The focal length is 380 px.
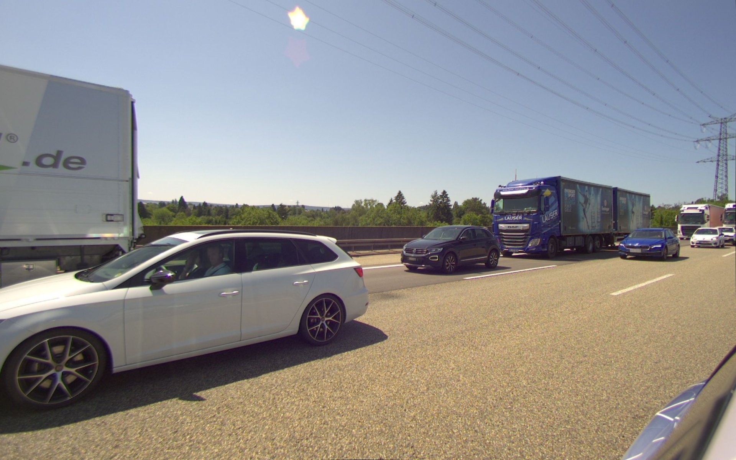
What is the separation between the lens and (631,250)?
58.4 feet

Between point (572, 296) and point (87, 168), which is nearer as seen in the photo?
point (87, 168)

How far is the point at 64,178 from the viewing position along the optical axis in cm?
602

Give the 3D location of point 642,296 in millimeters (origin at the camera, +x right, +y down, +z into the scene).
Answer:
(5974, 1470, 8140)

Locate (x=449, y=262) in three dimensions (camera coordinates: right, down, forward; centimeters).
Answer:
(274, 114, 1216)

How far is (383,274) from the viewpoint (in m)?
11.7

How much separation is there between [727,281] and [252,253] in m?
12.9

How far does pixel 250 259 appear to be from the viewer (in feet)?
14.2

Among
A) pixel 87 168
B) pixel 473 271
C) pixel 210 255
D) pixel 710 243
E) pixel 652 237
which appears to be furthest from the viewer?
pixel 710 243

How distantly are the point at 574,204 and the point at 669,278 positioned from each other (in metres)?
9.13

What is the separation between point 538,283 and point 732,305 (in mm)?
3766

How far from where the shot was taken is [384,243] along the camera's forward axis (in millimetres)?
20782

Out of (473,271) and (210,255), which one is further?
(473,271)

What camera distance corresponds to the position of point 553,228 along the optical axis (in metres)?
18.1

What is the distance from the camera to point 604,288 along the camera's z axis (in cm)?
918

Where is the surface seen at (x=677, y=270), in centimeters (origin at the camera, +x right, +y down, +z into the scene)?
(1071, 148, 1296)

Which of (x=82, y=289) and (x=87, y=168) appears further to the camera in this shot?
(x=87, y=168)

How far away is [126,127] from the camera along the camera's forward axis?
640 cm

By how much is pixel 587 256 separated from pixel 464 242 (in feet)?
31.5

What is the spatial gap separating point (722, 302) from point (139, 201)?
11.2 m

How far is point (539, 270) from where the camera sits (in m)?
13.1

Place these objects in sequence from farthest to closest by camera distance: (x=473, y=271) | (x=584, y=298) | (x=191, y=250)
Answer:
(x=473, y=271), (x=584, y=298), (x=191, y=250)

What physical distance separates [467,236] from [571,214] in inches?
386
